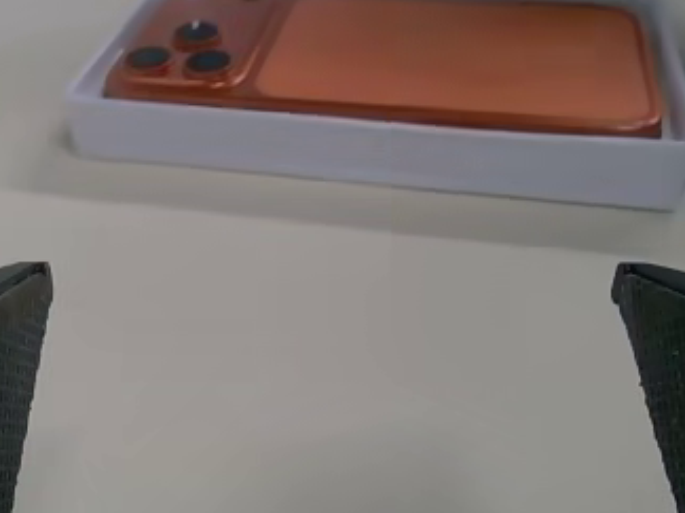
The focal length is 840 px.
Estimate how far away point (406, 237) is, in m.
0.218
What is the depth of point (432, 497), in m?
0.151
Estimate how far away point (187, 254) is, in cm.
22.0
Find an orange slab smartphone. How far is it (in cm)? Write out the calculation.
Location: (440, 81)
Endpoints: (126, 40), (653, 73)
Apparent size = √((653 - 126)² + (73 - 40)²) = 528 px
True size ≈ 16.0 cm
Distance from the camera = focal length · true size / apparent size = 840 · 16.0 / 528 = 25.5 cm
